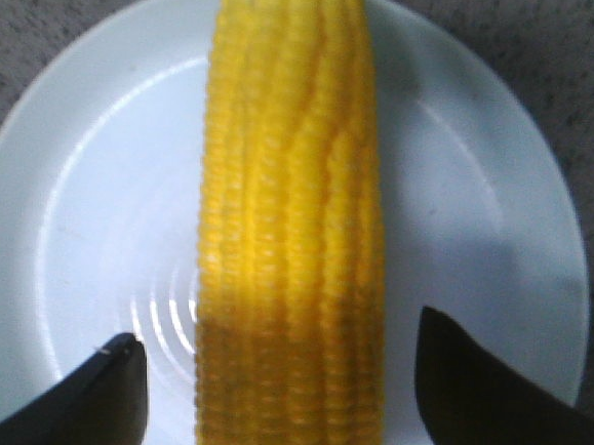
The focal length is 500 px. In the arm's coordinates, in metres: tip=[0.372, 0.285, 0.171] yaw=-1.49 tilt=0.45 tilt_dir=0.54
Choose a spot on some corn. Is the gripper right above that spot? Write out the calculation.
Corn: at (290, 326)
Where the gripper would land: (287, 366)
Error right in the picture ≈ 0.002 m
Error up in the picture ≈ 0.011 m
Picture right, in the arm's axes = (cos(yaw), sin(yaw)) = (cos(-1.49), sin(-1.49)) = (0.081, -0.997)
Picture up, in the arm's axes = (-sin(yaw), cos(yaw)) = (0.997, 0.081)
Move = error right * picture right + error up * picture up = 0.002 * (0.081, -0.997) + 0.011 * (0.997, 0.081) = (0.011, -0.001) m
Target = tip + move = (0.372, 0.285) + (0.011, -0.001) = (0.383, 0.284) m
Length of the move = sqrt(0.011^2 + (-0.001)^2) = 0.011 m
Lined up (within 0.02 m)? 0.011 < 0.02, so yes
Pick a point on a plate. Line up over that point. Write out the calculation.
Plate: at (80, 244)
Where the gripper would land: (287, 366)
Error right in the picture ≈ -0.078 m
Error up in the picture ≈ 0.030 m
Picture right, in the arm's axes = (cos(yaw), sin(yaw)) = (cos(-1.49), sin(-1.49)) = (0.081, -0.997)
Picture up, in the arm's axes = (-sin(yaw), cos(yaw)) = (0.997, 0.081)
Move = error right * picture right + error up * picture up = -0.078 * (0.081, -0.997) + 0.030 * (0.997, 0.081) = (0.024, 0.080) m
Target = tip + move = (0.372, 0.285) + (0.024, 0.080) = (0.396, 0.365) m
Length of the move = sqrt(0.024^2 + 0.080^2) = 0.084 m
Lined up before the move (within 0.02 m)? 0.084 >= 0.02, so no
